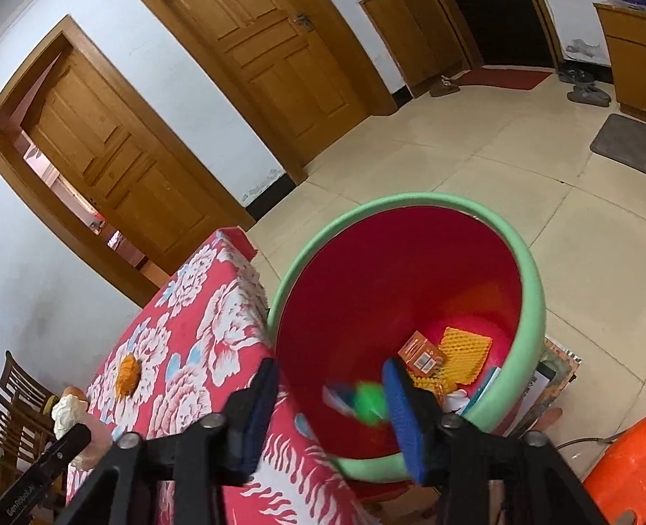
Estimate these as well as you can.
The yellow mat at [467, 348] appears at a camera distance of 36.6 cm.
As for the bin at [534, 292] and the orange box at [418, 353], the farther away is the orange box.
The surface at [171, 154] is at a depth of 165.5 cm.
